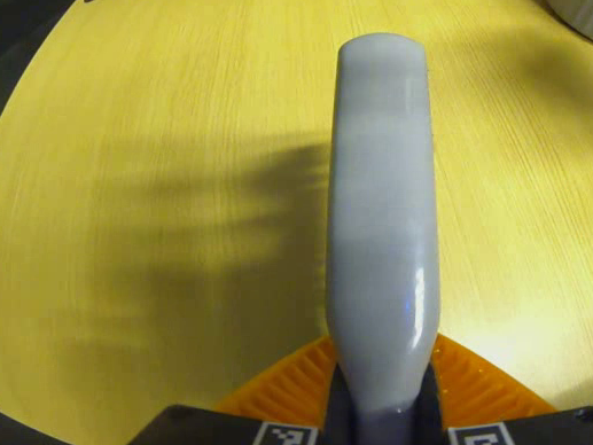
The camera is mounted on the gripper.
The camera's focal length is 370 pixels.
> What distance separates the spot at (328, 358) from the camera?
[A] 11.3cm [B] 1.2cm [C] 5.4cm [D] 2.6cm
A
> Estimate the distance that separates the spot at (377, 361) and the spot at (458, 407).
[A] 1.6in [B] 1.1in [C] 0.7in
B
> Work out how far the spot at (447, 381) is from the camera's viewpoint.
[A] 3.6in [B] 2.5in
A
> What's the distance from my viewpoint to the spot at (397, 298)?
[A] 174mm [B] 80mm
B
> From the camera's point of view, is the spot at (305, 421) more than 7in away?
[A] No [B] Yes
A
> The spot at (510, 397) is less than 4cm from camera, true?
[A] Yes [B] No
B
